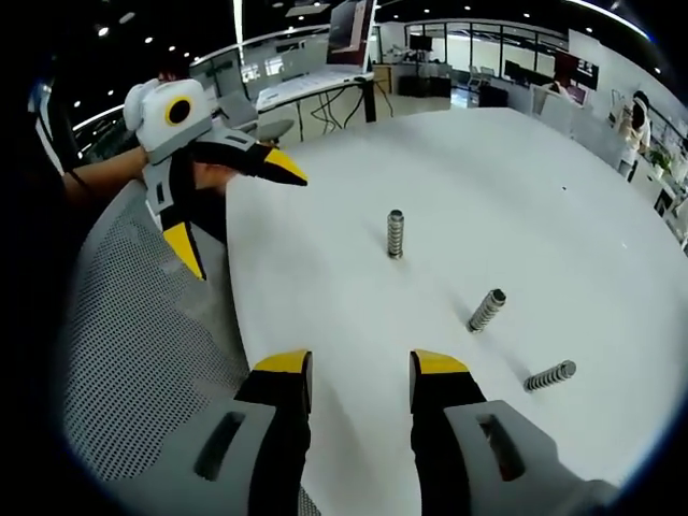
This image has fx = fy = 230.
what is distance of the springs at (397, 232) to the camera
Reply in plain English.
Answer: The springs at (397, 232) sits 22.3 centimeters from the camera.
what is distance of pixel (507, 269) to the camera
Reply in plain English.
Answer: Pixel (507, 269) sits 21.7 centimeters from the camera.
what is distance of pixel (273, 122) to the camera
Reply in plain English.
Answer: Pixel (273, 122) sits 207.0 centimeters from the camera.
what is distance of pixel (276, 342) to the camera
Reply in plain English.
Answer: Pixel (276, 342) sits 19.9 centimeters from the camera.
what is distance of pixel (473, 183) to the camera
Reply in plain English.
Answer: Pixel (473, 183) sits 33.1 centimeters from the camera.
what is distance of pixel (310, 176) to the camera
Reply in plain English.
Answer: Pixel (310, 176) sits 39.5 centimeters from the camera.
